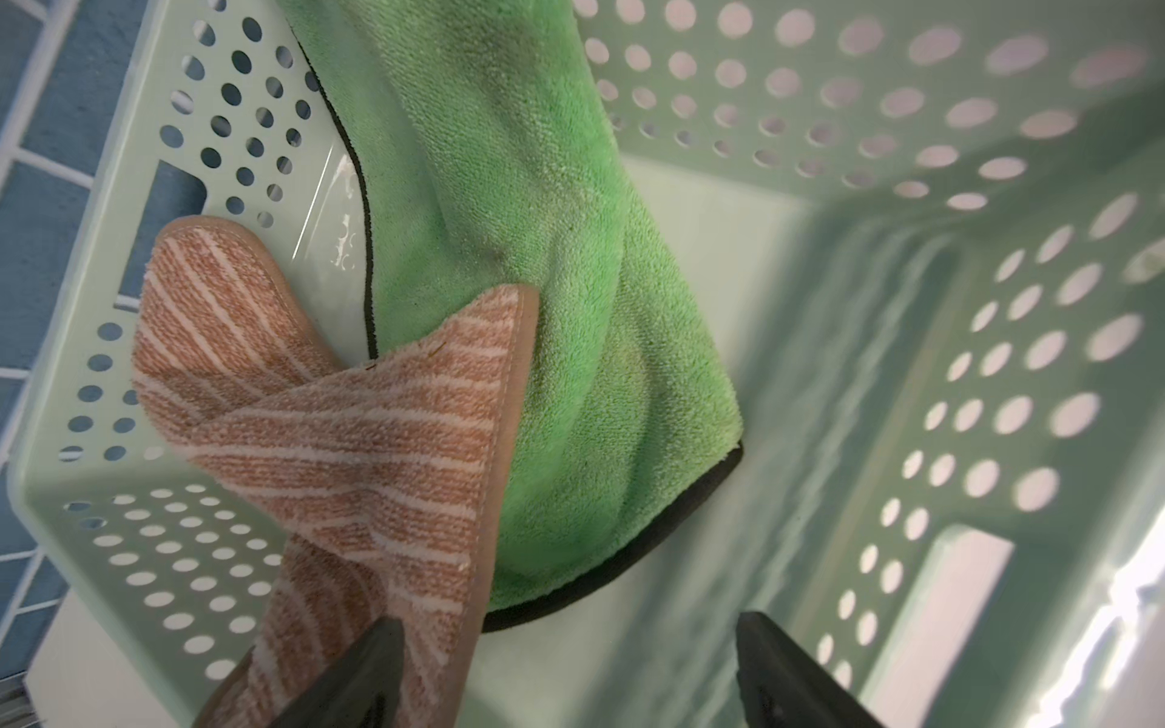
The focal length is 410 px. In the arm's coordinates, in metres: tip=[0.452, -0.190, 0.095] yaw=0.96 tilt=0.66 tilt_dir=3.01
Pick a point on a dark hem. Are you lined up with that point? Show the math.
Dark hem: pixel (665, 523)
Spot straight below the gripper: (628, 541)
Gap right in the picture: about 0.014 m
Gap up in the picture: about 0.008 m
Picture right, in the arm's axes = (cos(yaw), sin(yaw)) = (cos(0.96), sin(0.96)) = (0.574, 0.819)
Picture up, in the arm's axes = (-sin(yaw), cos(yaw)) = (-0.819, 0.574)
Move = gap right * picture right + gap up * picture up = 0.014 * (0.574, 0.819) + 0.008 * (-0.819, 0.574) = (0.001, 0.016) m
New position = tip + move = (0.452, -0.190) + (0.001, 0.016) = (0.453, -0.174) m
Distance to move = sqrt(0.001^2 + 0.016^2) = 0.016 m
Lined up (within 0.02 m)? 0.016 < 0.02, so yes
